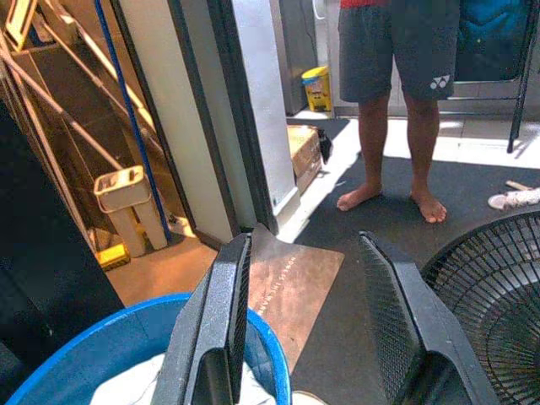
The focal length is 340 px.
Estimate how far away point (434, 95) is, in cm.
105.3
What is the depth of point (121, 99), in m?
1.329
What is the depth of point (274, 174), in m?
1.251
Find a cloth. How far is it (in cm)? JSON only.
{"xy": [415, 31], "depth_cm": 98.0}
